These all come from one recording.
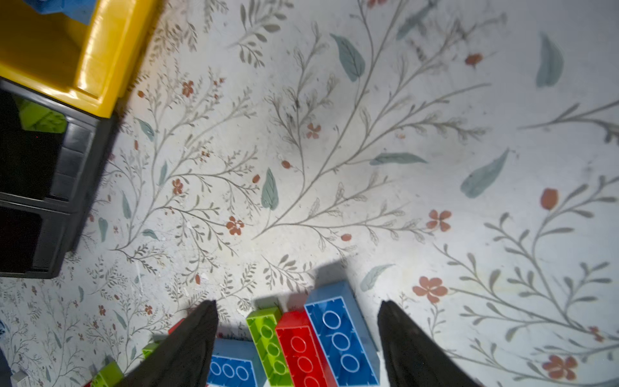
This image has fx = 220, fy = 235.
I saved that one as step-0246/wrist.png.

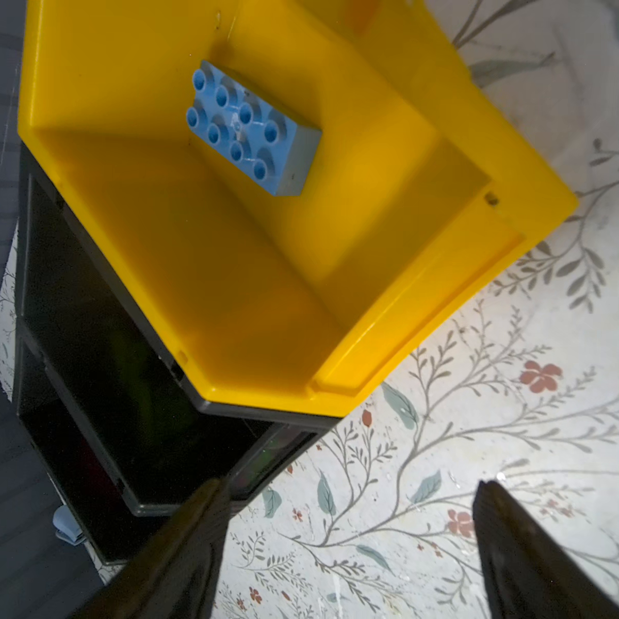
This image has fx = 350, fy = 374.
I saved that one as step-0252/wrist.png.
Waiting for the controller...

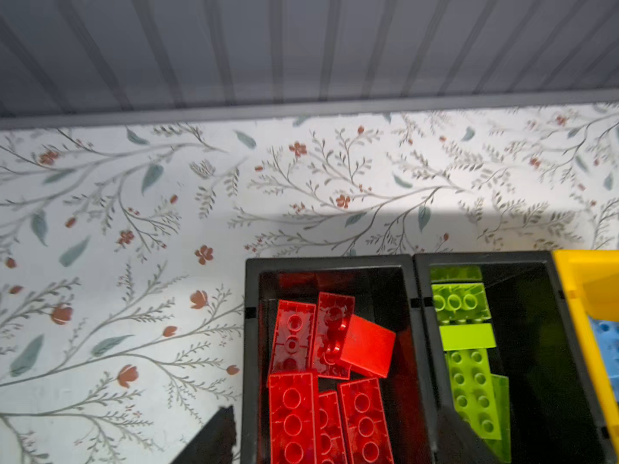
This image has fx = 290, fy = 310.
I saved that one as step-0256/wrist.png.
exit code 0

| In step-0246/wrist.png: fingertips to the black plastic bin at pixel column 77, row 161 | 27cm |
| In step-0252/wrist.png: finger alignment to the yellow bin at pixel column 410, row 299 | right 2cm, up 4cm |
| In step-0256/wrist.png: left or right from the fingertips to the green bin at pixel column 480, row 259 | right |
